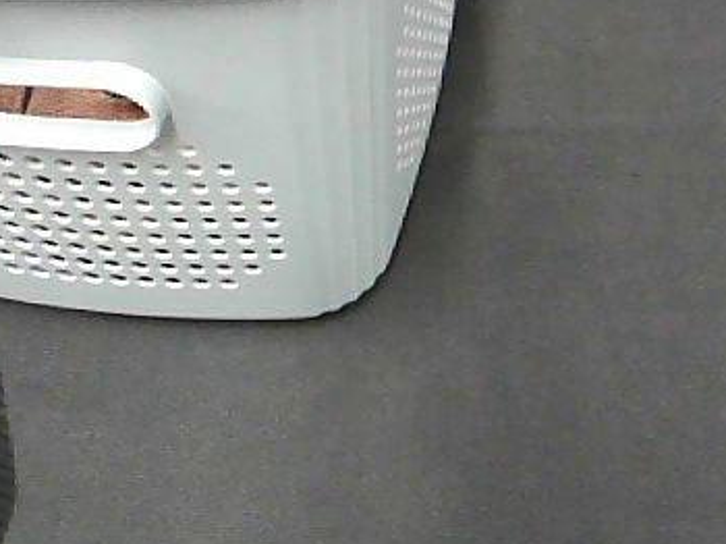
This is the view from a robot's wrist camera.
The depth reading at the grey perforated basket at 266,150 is 318mm.
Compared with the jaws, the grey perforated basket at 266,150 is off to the left.
